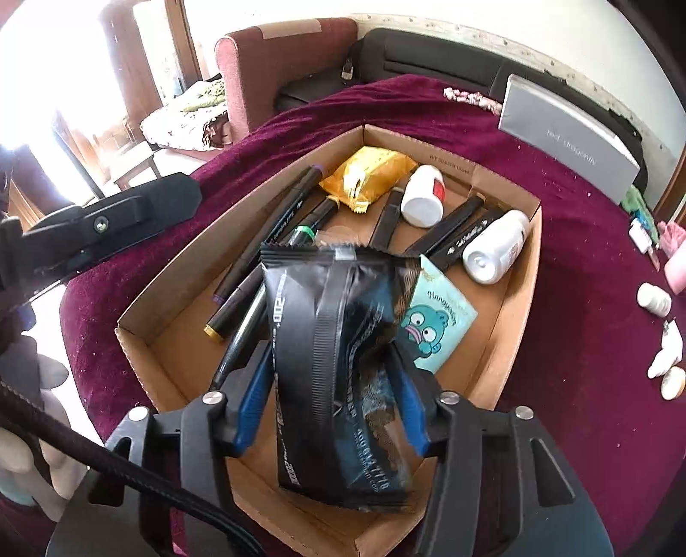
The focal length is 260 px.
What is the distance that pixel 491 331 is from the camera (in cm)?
15.4

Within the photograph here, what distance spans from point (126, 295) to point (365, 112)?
0.372 meters

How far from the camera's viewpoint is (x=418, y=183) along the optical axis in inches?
7.34

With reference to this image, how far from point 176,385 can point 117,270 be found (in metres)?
0.130

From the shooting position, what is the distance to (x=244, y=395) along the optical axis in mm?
75

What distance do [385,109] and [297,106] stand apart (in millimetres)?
940

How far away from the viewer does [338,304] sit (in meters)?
0.091

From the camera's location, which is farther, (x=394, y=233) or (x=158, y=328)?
(x=394, y=233)

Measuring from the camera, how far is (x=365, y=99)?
0.357 metres

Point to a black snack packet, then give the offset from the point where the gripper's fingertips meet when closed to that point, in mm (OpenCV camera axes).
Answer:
(338, 342), offset (2, -16, -44)

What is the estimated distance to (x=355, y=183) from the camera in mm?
203

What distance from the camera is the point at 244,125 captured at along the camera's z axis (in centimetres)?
110.2

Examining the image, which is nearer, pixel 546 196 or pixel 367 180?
pixel 367 180

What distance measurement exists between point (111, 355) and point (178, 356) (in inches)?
2.41

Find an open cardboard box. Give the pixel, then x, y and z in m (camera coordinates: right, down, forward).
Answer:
(521, 274), at (0.141, -0.005, 0.157)

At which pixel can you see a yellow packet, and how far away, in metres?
[368,176], 0.199 metres

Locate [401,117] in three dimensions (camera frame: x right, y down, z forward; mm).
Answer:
(106, -244, 327)

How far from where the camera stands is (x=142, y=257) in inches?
7.74

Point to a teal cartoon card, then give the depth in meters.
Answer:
(437, 325), 0.133 meters

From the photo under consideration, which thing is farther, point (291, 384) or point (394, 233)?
point (394, 233)

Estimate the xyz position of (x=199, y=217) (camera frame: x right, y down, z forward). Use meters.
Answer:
(-0.125, -0.062, 0.227)
